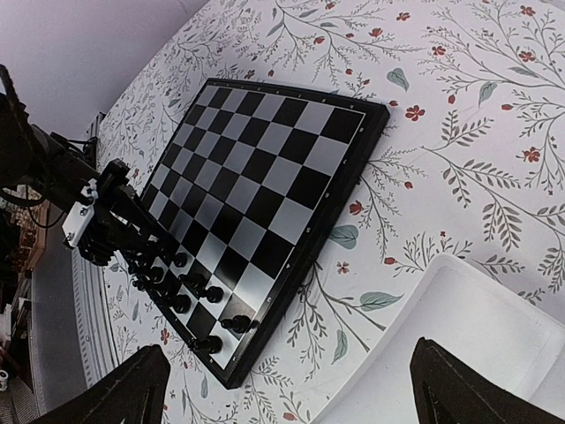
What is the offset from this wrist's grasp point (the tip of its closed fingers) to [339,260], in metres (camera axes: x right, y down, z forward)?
(0.043, -0.012, 0.141)

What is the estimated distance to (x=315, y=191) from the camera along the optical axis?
0.25 metres

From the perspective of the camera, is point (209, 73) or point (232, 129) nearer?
point (232, 129)

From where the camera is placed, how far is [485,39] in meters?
0.22

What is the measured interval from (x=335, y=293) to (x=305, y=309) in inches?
1.12

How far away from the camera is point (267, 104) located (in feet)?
1.03

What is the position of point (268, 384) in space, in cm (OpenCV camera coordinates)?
(-1.3, 15.0, 22.9)

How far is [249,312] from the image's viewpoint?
24.3cm

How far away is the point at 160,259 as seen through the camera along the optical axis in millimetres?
328

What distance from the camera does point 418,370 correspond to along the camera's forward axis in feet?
0.30

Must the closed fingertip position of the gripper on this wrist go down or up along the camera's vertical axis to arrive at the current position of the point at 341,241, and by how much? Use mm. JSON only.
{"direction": "up", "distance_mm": 27}

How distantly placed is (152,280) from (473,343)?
0.32m

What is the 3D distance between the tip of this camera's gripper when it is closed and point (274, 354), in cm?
16.0

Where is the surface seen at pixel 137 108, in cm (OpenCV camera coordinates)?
(-30.8, -21.4, 55.9)

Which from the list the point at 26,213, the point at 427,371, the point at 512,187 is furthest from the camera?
the point at 26,213

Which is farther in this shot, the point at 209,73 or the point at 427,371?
the point at 209,73

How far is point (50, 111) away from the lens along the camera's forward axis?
0.63 metres

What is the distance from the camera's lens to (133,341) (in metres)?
0.34

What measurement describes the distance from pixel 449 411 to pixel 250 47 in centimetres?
46.6

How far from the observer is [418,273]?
0.654 feet

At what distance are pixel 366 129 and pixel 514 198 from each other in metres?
0.13

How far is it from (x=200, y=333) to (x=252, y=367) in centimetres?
6.0

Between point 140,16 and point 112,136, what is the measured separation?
31.6 centimetres

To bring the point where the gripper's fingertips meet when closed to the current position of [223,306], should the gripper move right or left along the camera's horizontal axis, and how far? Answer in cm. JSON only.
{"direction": "left", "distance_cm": 5.5}

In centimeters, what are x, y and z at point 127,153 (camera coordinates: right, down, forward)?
(-29.3, -10.6, 50.8)

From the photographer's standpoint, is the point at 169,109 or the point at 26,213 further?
the point at 26,213

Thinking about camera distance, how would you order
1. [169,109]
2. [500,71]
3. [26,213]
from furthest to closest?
1. [26,213]
2. [169,109]
3. [500,71]
